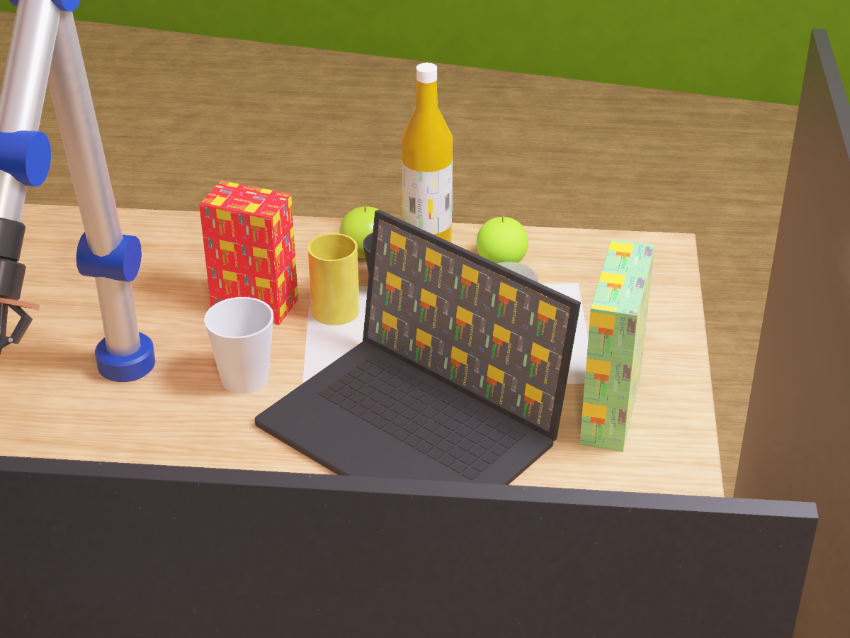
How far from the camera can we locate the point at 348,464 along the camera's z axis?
184.0 centimetres

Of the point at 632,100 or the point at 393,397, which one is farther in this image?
the point at 632,100

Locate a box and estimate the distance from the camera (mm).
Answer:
(616, 344), 1776 mm

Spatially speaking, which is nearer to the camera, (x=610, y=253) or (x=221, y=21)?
(x=610, y=253)

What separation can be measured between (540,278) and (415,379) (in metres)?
0.317

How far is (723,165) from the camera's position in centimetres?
410.8

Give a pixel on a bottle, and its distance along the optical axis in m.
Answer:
(427,161), 2.135 m

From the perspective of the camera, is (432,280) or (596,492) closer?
(596,492)

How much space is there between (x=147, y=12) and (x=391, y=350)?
10.156 ft

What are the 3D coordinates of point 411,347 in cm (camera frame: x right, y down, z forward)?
(-1.8, 3.8, 198.7)

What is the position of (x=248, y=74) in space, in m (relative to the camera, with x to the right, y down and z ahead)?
(-0.555, -0.768, 4.566)

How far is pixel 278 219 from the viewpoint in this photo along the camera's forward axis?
79.24 inches

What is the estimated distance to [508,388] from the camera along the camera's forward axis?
1.896 metres

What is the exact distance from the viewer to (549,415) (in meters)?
1.866

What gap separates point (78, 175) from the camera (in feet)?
5.882

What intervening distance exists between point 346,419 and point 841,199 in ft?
2.266

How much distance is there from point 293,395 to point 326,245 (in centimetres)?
25.4

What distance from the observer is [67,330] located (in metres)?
2.088

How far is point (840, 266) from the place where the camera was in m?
1.804
